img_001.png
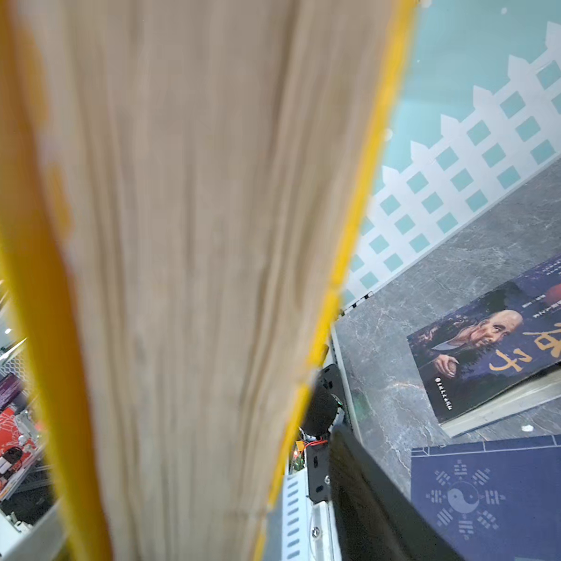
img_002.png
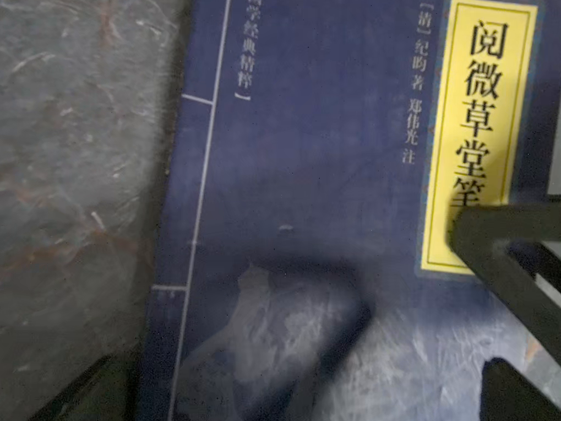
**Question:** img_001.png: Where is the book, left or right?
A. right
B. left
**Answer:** A

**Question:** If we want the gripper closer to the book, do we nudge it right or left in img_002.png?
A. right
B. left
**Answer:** A

